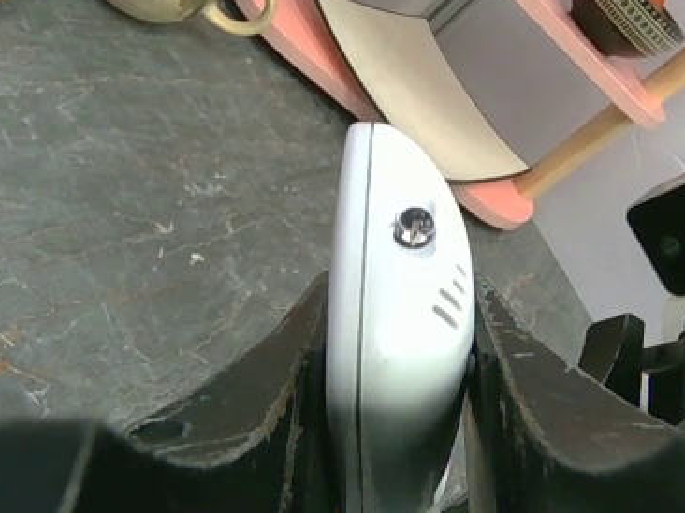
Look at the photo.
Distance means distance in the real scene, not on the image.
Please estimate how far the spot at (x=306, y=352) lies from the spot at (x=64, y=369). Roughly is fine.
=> 0.26 m
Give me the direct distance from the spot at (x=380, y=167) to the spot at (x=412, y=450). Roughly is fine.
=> 0.04 m
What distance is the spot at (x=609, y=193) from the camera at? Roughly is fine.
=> 0.81 m
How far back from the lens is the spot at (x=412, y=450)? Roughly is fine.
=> 0.10 m
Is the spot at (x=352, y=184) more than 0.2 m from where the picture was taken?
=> no
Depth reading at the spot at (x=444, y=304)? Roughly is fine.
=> 0.09 m
